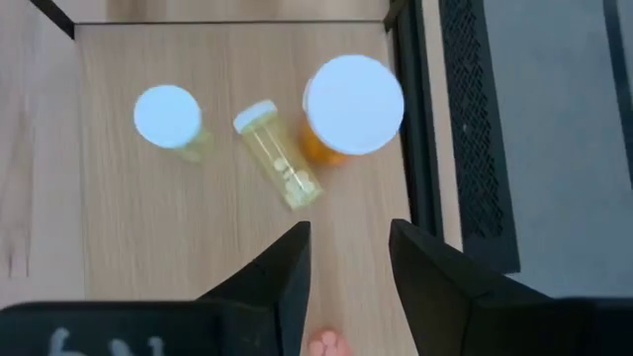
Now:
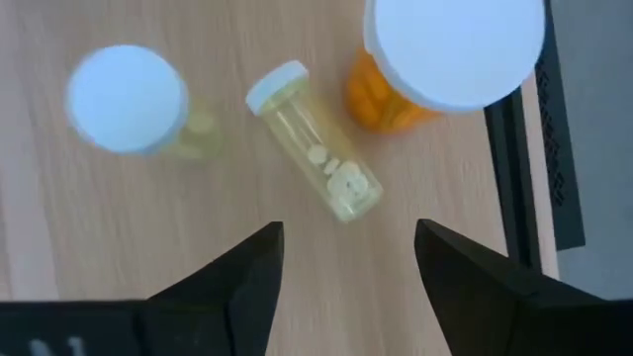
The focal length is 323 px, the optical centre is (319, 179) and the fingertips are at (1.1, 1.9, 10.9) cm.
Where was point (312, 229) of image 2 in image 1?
[272, 214]
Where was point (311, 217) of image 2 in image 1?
[272, 206]
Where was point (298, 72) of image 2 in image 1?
[270, 108]
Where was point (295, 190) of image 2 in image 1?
[262, 187]
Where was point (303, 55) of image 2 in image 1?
[273, 98]
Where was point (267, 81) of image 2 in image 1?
[248, 112]
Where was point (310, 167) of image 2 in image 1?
[274, 172]
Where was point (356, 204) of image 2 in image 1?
[304, 198]
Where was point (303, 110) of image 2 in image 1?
[272, 133]
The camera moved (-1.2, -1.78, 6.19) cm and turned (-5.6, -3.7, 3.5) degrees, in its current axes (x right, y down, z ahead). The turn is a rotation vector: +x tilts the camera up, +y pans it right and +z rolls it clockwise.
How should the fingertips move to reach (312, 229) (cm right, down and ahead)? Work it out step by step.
In image 1: (272, 214)
Lens distortion: small
With the camera's turn undone = (272, 214) rotated by (5.6, 3.7, -3.5) degrees = (295, 184)
Parallax in y = 184 - 229 = -45 px
Pixels from centre = 184 - 179 = 5 px
Depth = (focal length · move down - pixels from centre · move ahead) / parallax = (323 · (-1.78) - 5 · 6.19) / (-45) = (-574.94 - 30.95) / (-45) = -605.89 / (-45) = 13.5 cm
Right of the camera = (x - centre x) · depth / focal length = (312 - 319) · 13.5 / 323 = -0.3 cm
Down from the camera = (y - centre y) · depth / focal length = (229 - 179) · 13.5 / 323 = 2.1 cm
From the fingertips = (right, down, depth) - fingertips = (-0.3, 2.1, 13.5) - (1.1, 1.9, 10.9) = (-1.4, 0.2, 2.6) cm
Is that point where the fingertips would close? no
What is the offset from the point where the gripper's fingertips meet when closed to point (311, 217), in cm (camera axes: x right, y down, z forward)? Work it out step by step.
In image 1: (272, 206)
Lens distortion: small
With the camera's turn undone = (272, 206) rotated by (5.6, 3.7, -3.5) degrees = (294, 176)
Parallax in y = 176 - 217 = -41 px
Pixels from centre = 176 - 179 = -3 px
Depth = (focal length · move down - pixels from centre · move ahead) / parallax = (323 · (-1.78) - (-3) · 6.19) / (-41) = (-574.94 - (-18.57)) / (-41) = -556.37 / (-41) = 13.6 cm
Right of the camera = (x - centre x) · depth / focal length = (311 - 319) · 13.6 / 323 = -0.3 cm
Down from the camera = (y - centre y) · depth / focal length = (217 - 179) · 13.6 / 323 = 1.6 cm
From the fingertips = (right, down, depth) - fingertips = (-0.3, 1.6, 13.6) - (1.1, 1.9, 10.9) = (-1.4, -0.3, 2.7) cm
Is that point where the fingertips would close? no
